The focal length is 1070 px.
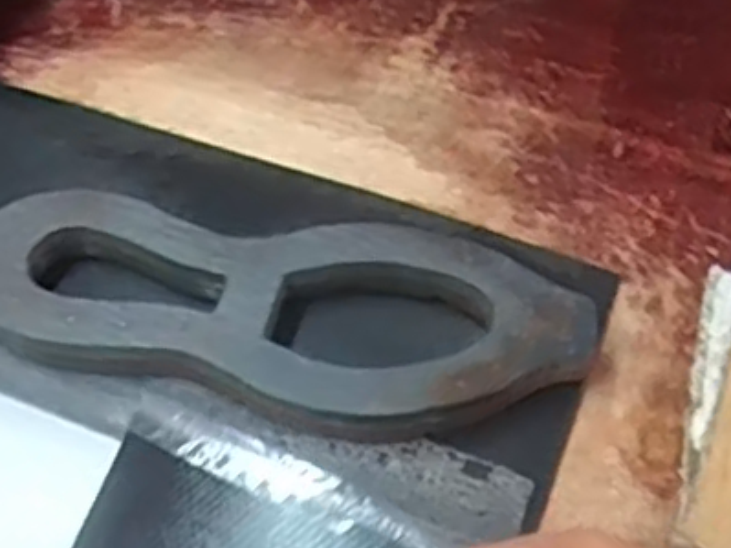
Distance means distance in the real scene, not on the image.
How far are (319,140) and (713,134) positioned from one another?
196 mm

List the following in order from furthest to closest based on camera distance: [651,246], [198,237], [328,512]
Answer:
[651,246] > [198,237] > [328,512]

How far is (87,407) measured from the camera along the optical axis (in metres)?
0.42

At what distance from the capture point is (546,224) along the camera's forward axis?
495 millimetres

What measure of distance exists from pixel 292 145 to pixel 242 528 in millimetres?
291

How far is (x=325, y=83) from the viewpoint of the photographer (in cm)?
55.2

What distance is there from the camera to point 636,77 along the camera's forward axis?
0.56 meters

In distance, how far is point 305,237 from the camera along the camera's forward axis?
1.457 feet

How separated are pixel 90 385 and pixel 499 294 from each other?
6.53 inches

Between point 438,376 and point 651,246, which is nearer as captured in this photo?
point 438,376

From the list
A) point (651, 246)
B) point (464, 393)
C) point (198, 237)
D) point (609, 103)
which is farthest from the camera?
point (609, 103)

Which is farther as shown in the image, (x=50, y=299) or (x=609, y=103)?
(x=609, y=103)

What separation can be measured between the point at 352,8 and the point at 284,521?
39.0 cm

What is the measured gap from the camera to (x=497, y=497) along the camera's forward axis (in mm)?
398

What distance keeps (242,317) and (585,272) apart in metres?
0.15

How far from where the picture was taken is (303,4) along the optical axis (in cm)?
59.1

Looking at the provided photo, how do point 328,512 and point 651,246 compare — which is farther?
point 651,246

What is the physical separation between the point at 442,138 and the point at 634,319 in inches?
5.30

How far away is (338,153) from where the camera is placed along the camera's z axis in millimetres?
518

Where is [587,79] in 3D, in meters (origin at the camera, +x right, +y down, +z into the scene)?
(0.116, -0.102, 0.560)

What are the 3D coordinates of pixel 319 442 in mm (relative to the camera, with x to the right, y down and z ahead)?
(-17, 64, 409)

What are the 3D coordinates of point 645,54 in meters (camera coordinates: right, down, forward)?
(0.149, -0.117, 0.570)

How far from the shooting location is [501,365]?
0.41 m
